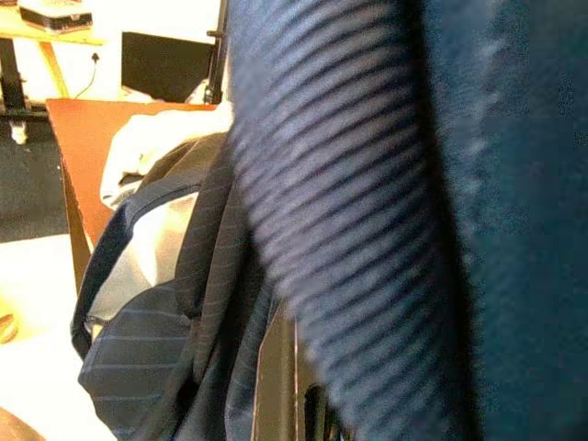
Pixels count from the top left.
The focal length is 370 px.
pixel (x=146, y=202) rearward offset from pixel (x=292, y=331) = 30.2 cm
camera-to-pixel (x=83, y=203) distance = 47.8 cm
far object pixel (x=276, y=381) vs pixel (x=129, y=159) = Pixel (x=129, y=159)
